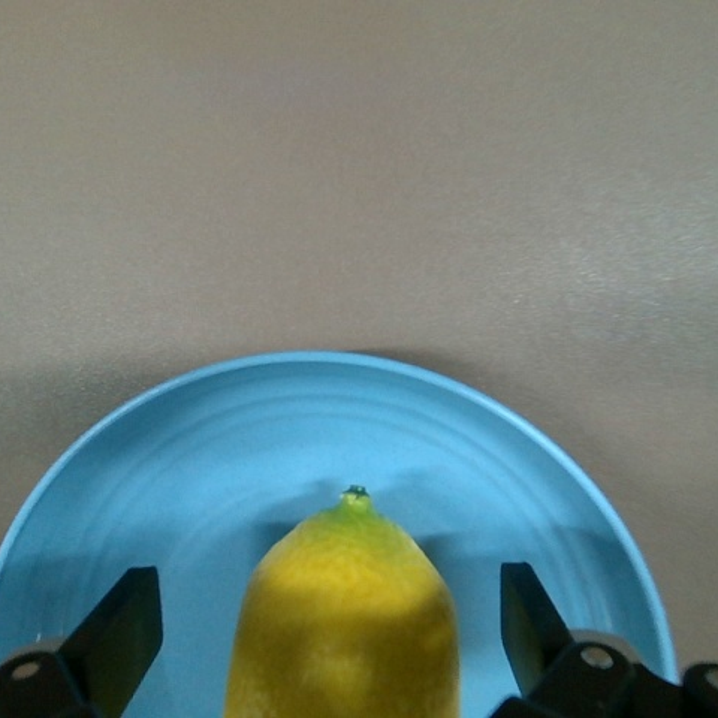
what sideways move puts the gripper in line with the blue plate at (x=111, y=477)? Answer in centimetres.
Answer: That's 6.5 centimetres left.
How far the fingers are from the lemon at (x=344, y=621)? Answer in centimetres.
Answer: I estimate 3.7 centimetres.
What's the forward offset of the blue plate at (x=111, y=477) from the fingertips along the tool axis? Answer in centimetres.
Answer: Around 0.8 centimetres forward.
